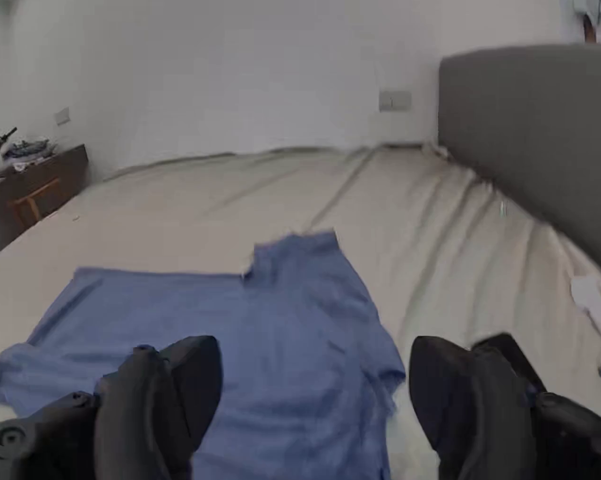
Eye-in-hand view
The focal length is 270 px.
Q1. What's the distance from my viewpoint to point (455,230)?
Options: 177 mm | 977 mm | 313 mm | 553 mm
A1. 553 mm

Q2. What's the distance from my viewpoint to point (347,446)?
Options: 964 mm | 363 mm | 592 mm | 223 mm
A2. 223 mm

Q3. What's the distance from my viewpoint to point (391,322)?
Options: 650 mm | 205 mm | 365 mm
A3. 365 mm

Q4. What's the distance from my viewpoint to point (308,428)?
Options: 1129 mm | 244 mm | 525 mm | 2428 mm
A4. 244 mm

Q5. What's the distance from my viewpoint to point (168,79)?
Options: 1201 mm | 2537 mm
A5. 1201 mm

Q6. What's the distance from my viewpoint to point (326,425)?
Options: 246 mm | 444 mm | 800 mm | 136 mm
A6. 246 mm

